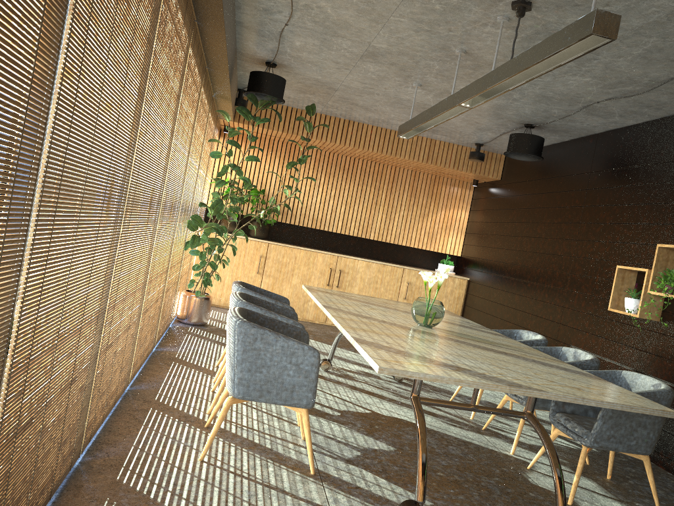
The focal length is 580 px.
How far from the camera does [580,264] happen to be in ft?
24.1

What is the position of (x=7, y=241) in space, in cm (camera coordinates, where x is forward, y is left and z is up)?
(173, 97, 3)

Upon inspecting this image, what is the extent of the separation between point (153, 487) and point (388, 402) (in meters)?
3.14

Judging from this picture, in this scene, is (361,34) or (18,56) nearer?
(18,56)

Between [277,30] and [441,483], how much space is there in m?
4.47

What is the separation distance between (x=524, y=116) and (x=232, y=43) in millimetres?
3725

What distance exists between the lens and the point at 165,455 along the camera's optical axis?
12.1ft

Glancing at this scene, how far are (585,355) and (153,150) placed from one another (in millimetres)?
4118

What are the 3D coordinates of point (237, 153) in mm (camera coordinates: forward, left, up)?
(10489, 1792, 1780)

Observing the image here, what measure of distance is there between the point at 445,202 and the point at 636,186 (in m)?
4.79

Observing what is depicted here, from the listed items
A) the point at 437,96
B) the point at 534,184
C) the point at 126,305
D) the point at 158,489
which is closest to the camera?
the point at 158,489

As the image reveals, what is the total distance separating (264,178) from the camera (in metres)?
10.6

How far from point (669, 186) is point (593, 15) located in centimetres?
360

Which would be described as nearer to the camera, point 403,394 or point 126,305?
point 126,305

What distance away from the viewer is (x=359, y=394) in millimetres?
6059

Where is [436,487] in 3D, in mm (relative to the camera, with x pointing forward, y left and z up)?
(4003, -684, -1605)

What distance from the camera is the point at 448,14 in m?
4.73

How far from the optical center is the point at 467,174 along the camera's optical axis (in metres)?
10.3

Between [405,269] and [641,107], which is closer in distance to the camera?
[641,107]

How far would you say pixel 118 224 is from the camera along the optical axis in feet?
11.0

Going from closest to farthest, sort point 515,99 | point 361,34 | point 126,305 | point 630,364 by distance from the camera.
point 126,305 → point 361,34 → point 630,364 → point 515,99

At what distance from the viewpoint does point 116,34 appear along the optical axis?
2.49 m

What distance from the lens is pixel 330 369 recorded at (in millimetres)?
6949
